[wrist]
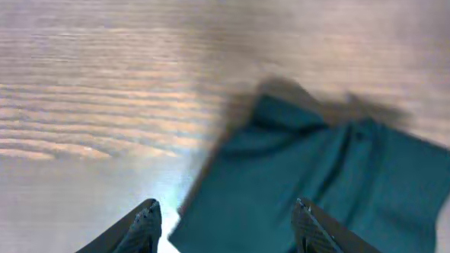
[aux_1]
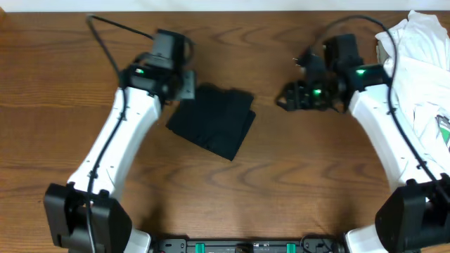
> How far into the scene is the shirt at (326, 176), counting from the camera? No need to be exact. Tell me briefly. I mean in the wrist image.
I'd estimate 226mm.
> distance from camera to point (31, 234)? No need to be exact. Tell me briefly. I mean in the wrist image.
260mm, roughly.
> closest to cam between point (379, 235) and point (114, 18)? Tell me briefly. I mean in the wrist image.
Going with point (379, 235).
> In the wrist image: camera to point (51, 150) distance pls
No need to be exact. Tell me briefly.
The camera is 264mm from point (51, 150).
